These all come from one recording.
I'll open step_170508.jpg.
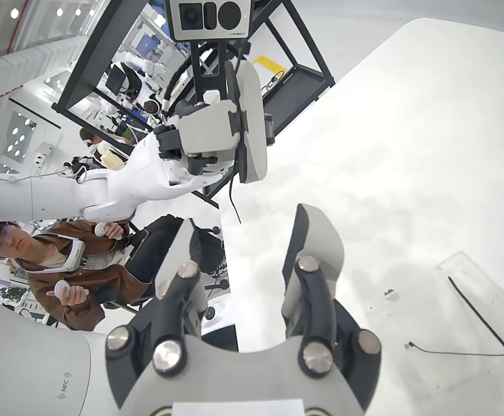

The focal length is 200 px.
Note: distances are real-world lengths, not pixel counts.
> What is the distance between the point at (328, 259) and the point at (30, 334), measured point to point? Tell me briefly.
Straight line: 0.462 m.
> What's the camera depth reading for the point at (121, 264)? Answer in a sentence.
It's about 0.919 m away.
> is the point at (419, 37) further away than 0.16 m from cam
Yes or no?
Yes.
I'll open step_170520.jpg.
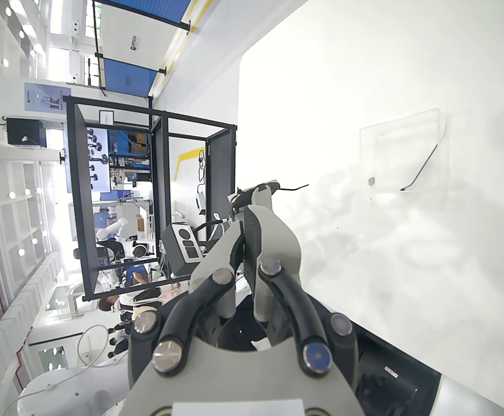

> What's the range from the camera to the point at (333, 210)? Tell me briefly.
0.377 m.
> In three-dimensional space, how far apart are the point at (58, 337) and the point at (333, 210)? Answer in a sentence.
That's roughly 5.429 m.
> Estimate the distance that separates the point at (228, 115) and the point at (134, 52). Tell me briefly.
3.355 m
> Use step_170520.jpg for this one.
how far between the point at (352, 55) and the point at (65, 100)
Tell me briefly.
About 0.955 m.
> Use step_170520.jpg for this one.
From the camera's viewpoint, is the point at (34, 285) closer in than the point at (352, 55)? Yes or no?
No.
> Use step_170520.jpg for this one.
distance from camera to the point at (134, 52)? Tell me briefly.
Around 3.839 m.
